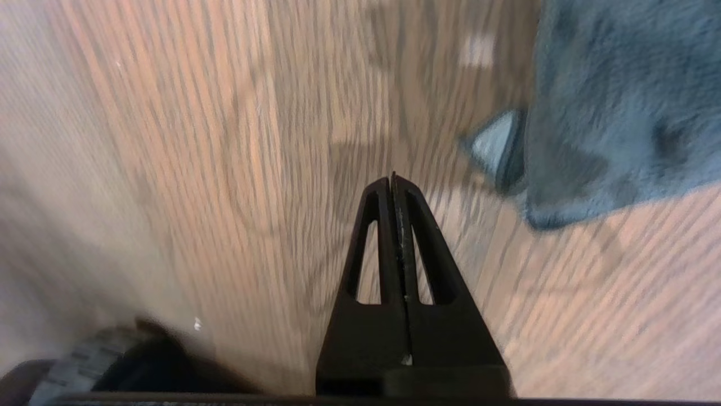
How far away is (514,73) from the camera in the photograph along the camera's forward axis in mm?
153

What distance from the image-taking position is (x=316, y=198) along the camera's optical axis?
223 mm

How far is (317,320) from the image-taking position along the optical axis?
11.94 inches

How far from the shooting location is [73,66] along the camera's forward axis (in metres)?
0.213

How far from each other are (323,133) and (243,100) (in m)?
0.047

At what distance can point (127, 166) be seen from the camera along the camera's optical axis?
0.828ft

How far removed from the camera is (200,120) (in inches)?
8.34

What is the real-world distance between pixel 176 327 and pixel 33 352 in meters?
0.405

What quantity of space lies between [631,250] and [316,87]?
7.23 inches

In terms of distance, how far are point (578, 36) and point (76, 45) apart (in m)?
0.246

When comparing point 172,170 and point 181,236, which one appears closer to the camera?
point 172,170

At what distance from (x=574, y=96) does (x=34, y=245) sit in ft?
1.551

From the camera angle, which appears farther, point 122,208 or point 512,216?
point 122,208

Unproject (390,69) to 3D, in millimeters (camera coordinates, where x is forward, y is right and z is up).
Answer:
(166, 13, 59)

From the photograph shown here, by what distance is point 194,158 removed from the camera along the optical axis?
0.757 feet

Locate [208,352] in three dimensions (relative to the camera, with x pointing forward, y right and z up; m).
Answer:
(0.400, -0.169, -0.171)

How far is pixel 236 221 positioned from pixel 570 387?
0.910 feet

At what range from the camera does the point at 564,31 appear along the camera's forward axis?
10.0 centimetres

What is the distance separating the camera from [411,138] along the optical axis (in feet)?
0.602

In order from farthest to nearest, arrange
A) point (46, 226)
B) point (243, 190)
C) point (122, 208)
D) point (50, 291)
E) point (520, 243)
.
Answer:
point (50, 291), point (46, 226), point (122, 208), point (243, 190), point (520, 243)

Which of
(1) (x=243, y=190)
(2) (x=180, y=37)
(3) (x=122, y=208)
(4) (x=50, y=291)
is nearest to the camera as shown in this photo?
(2) (x=180, y=37)

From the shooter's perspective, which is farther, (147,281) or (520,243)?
(147,281)

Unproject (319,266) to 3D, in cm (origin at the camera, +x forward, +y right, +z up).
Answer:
(26.2, -3.0, -4.8)
